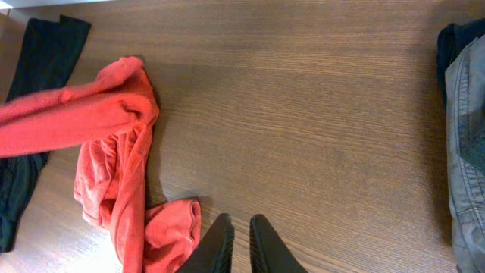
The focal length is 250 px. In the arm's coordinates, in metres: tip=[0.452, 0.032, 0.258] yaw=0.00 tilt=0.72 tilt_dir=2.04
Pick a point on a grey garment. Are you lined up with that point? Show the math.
Grey garment: at (465, 71)
Spot straight below the gripper: (313, 198)
Gap right in the picture ≈ 0.158 m
Gap up in the picture ≈ 0.126 m
Picture right, in the arm's axes = (cos(yaw), sin(yaw)) = (cos(0.00), sin(0.00)) = (1.000, 0.000)
Picture up, in the arm's axes = (-sin(yaw), cos(yaw)) = (0.000, 1.000)
Move = gap right * picture right + gap up * picture up = 0.158 * (1.000, 0.000) + 0.126 * (0.000, 1.000) = (0.158, 0.126) m
Goal = tip + move = (0.452, 0.032) + (0.158, 0.126) = (0.610, 0.158) m
Distance to move = sqrt(0.158^2 + 0.126^2) = 0.202 m
Lined up (within 0.02 m)? 0.202 >= 0.02, so no
